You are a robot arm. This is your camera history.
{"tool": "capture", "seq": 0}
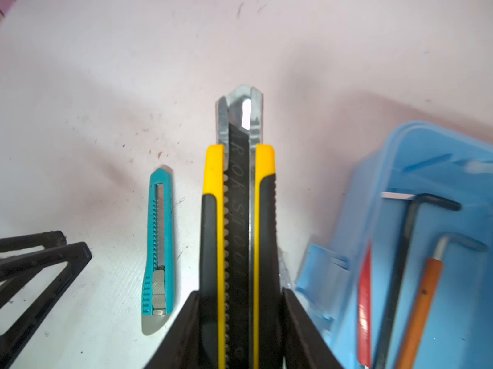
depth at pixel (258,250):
84 millimetres
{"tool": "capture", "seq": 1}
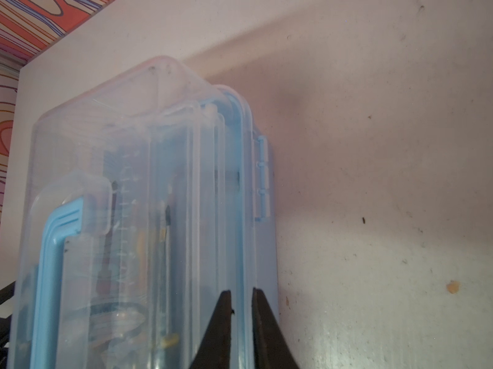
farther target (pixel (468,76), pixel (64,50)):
pixel (64,50)
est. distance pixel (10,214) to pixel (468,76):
771 millimetres
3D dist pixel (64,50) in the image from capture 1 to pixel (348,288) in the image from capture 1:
628 millimetres
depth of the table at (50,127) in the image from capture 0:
258 millimetres
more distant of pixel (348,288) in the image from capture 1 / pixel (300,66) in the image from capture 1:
pixel (300,66) in the image from capture 1
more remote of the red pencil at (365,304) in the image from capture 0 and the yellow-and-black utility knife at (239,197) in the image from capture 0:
the red pencil
